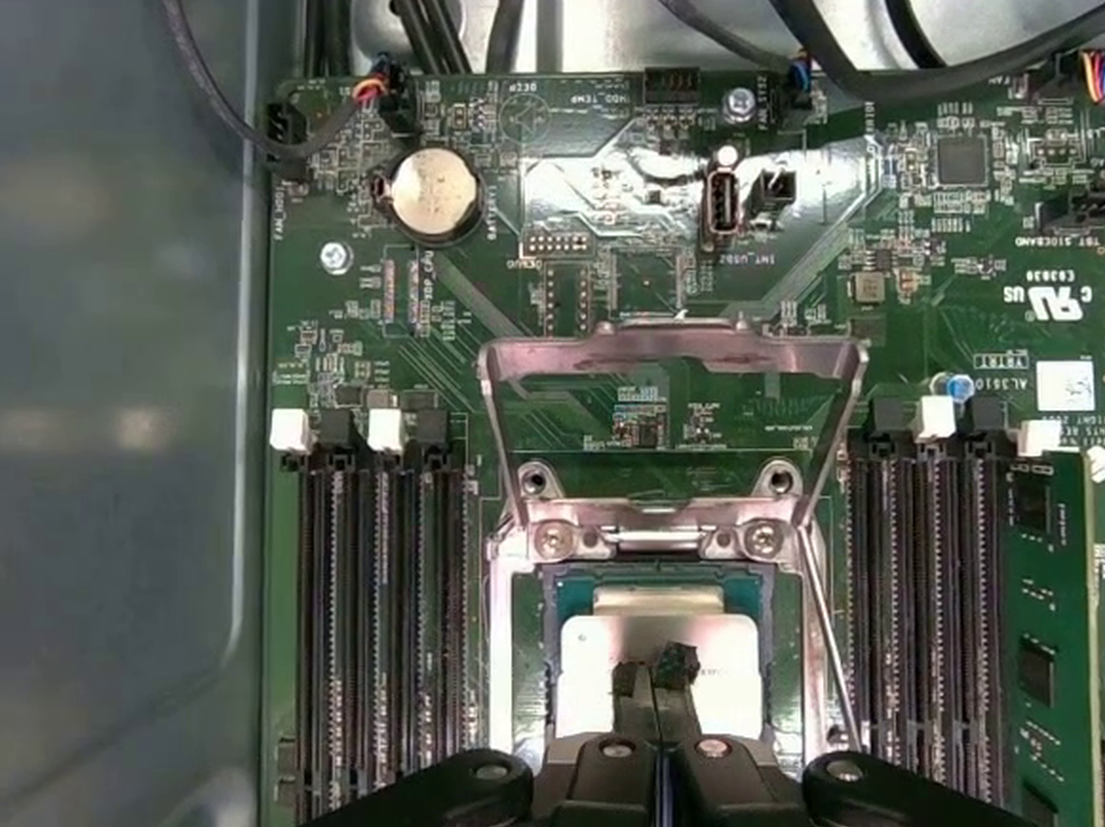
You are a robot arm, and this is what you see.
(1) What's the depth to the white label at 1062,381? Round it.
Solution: 18 centimeters
